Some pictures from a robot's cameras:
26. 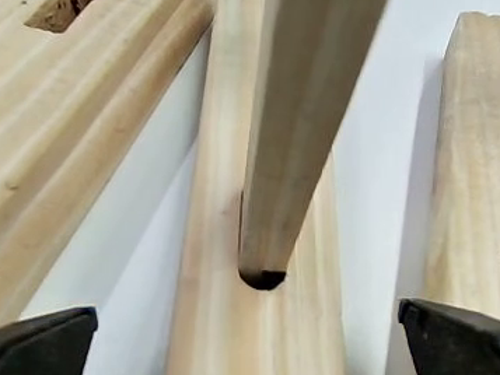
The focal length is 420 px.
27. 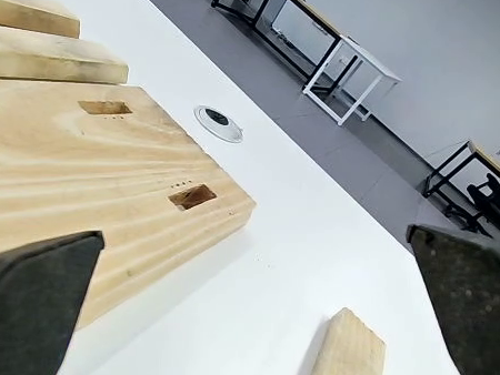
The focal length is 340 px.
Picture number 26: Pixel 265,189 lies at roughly 7.4 cm from the camera.
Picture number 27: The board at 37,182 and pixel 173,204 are 6.5 cm apart.
